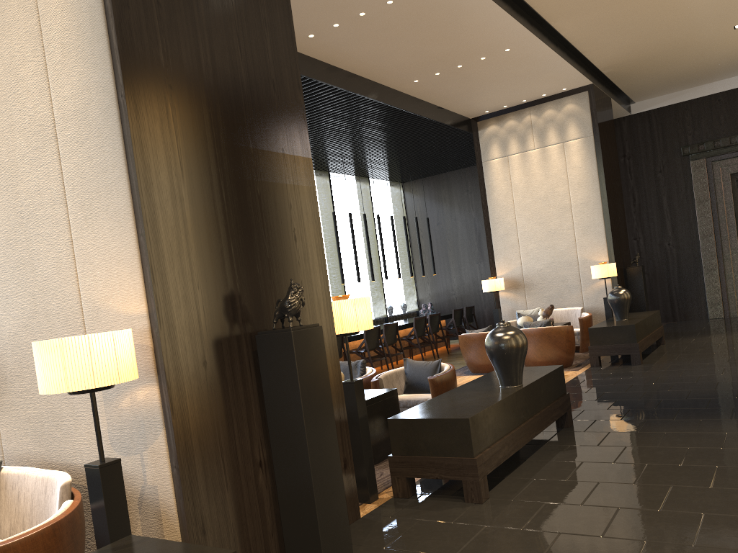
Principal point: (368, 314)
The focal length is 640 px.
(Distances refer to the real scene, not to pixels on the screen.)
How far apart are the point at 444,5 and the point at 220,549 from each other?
606 centimetres

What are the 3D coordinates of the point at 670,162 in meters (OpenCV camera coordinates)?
(5.83, -2.94, 12.34)

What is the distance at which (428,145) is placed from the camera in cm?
1179

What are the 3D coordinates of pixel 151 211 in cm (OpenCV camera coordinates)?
(-95, -45, 278)

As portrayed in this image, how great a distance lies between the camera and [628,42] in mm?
9036

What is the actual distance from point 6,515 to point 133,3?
2.55 m

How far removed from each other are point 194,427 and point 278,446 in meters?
0.47

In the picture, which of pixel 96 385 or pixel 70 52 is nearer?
pixel 96 385

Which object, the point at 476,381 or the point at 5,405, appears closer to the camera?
the point at 5,405

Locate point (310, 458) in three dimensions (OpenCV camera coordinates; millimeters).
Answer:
(-278, 691, 3059)

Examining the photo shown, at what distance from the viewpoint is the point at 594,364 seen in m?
8.30

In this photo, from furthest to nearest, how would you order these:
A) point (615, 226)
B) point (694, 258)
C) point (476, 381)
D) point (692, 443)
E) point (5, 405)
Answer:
point (694, 258), point (615, 226), point (476, 381), point (692, 443), point (5, 405)

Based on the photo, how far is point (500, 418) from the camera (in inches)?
165

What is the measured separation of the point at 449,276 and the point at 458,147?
11.9 feet

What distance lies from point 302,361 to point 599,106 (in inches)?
355

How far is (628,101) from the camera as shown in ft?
40.7

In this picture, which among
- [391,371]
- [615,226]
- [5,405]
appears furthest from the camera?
[615,226]

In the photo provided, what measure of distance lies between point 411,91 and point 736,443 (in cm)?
673

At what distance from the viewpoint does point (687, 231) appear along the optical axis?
40.4 feet

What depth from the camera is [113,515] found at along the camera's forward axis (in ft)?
8.46

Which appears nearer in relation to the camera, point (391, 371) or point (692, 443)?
point (692, 443)

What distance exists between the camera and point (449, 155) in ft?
42.7

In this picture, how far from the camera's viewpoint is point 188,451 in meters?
2.82
